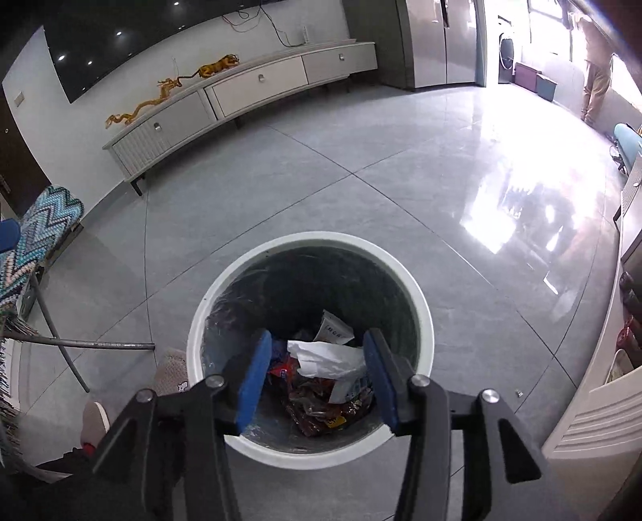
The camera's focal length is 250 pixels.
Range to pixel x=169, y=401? 0.065 m
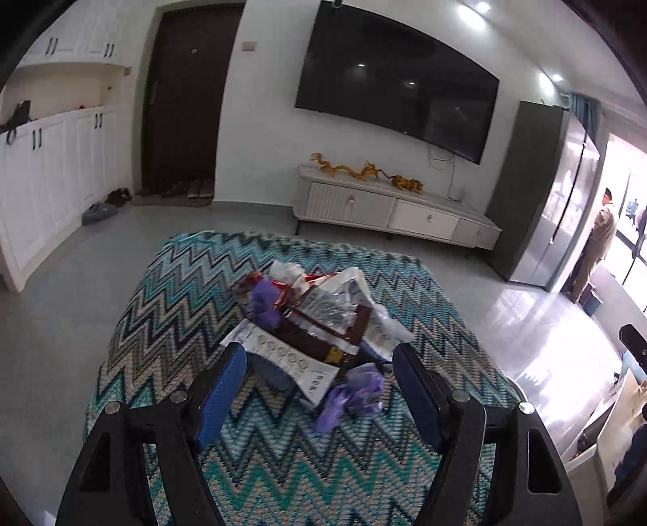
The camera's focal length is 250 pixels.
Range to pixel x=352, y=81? 1.199 m
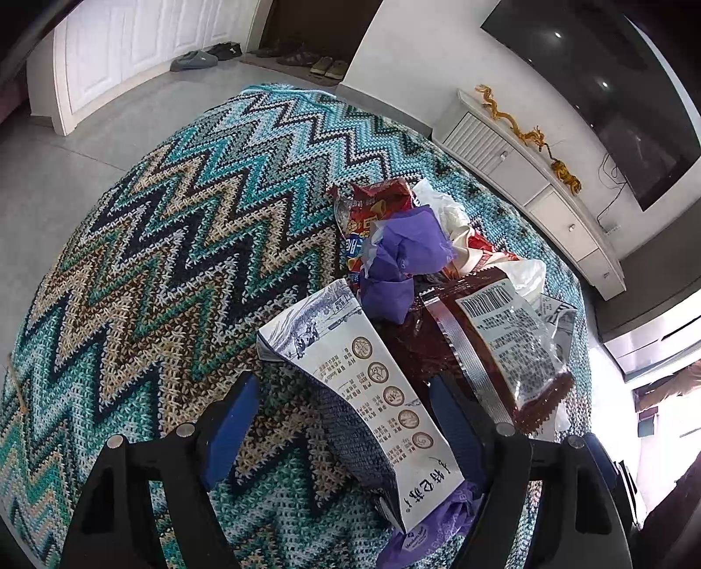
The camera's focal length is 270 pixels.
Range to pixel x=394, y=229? 0.123 m
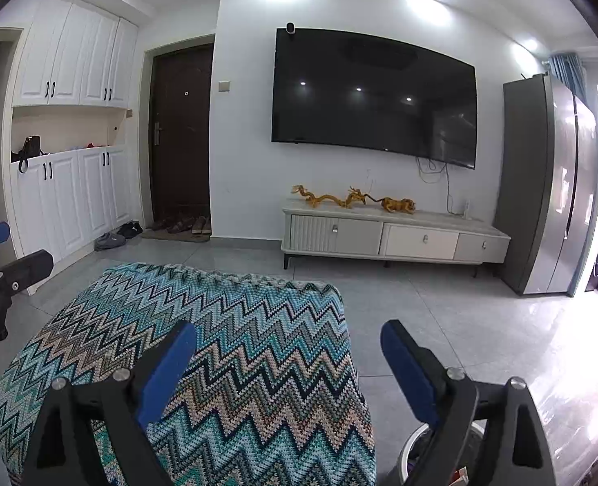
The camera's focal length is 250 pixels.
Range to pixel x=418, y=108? 1.445 m
